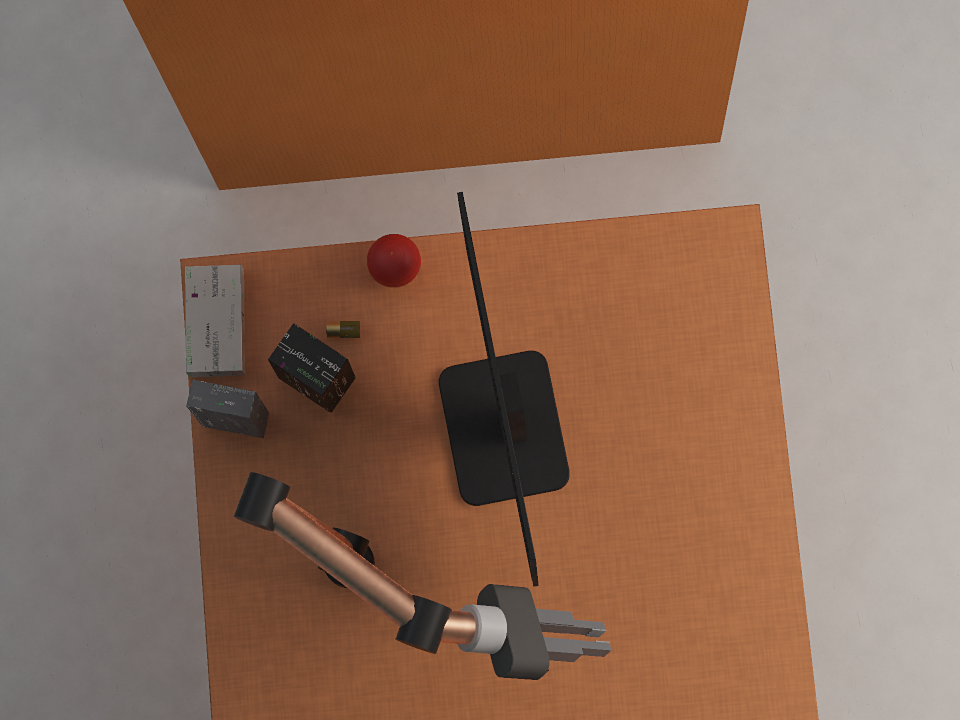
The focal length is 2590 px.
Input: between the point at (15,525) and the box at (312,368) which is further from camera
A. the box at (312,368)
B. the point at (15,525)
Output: B
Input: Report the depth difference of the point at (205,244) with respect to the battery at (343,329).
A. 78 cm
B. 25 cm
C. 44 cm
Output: A
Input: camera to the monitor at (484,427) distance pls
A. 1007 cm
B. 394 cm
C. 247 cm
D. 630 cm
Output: B
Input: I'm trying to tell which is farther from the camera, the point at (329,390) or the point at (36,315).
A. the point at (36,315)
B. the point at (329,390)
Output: A
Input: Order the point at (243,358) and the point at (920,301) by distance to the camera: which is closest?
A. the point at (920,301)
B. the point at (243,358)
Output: B
